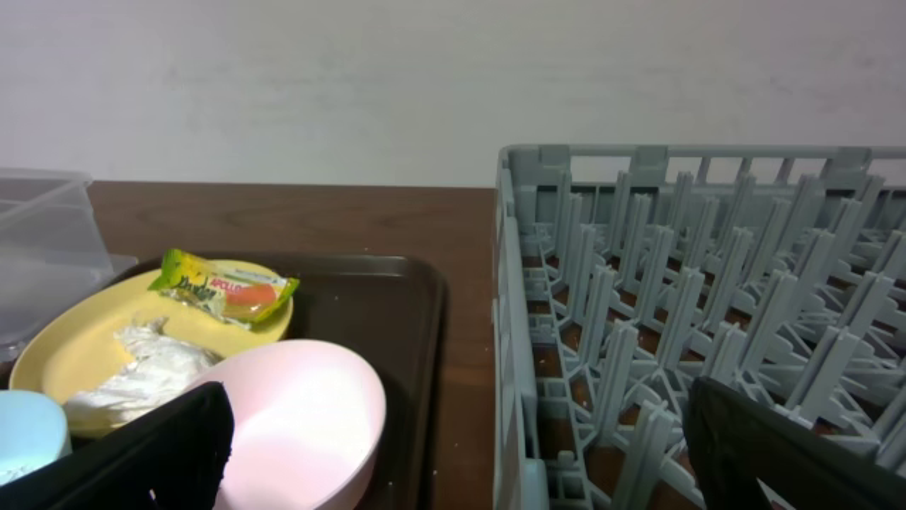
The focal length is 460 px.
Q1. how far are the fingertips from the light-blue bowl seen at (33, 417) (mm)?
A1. 274

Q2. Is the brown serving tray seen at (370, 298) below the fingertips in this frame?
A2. no

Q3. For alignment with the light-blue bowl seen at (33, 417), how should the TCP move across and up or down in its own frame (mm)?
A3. left by 224 / down by 111

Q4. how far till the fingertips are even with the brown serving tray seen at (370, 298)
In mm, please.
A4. 278

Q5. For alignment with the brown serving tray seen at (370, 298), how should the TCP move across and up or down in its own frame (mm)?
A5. left by 71 / down by 132

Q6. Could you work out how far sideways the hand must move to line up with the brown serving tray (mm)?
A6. left by 71

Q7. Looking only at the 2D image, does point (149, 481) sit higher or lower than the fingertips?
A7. lower

